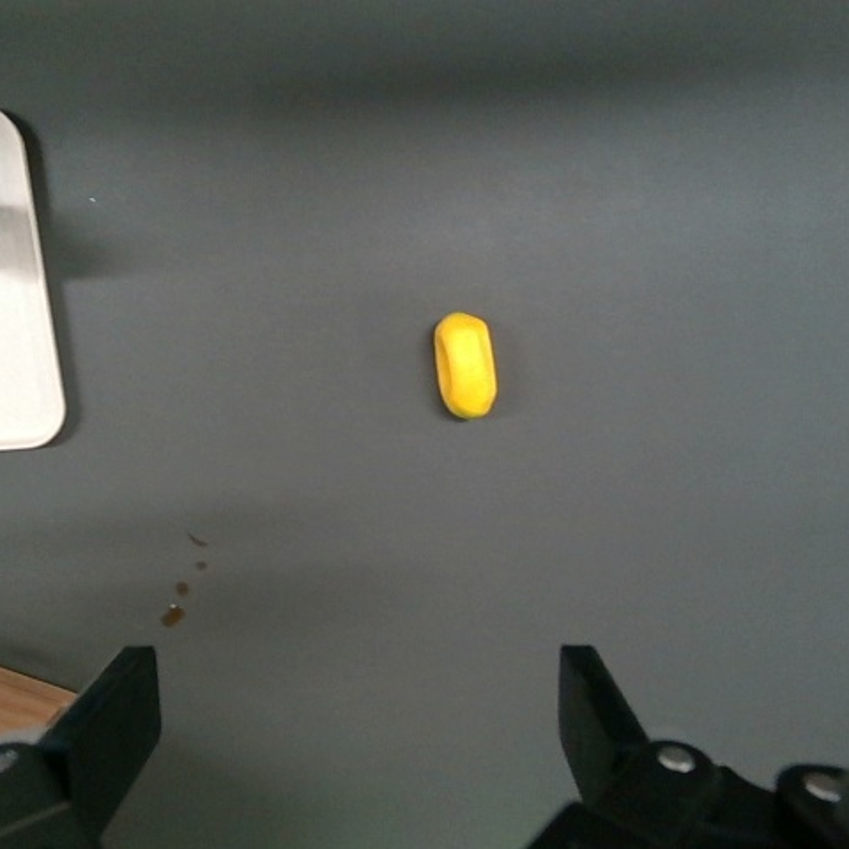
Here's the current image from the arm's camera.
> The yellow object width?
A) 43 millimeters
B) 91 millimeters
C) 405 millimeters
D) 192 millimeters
A)
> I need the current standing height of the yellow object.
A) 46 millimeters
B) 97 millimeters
A)
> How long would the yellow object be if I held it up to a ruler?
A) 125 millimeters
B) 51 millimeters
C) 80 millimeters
C)
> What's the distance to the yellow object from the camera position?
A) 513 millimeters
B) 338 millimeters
A)
